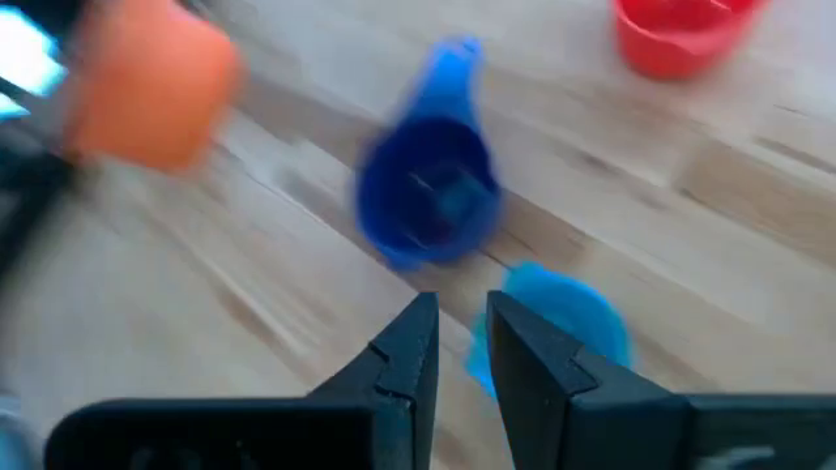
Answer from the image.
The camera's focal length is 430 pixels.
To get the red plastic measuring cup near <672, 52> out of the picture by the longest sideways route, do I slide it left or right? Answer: left
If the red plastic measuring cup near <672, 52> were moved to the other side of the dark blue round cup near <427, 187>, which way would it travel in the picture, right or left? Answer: left
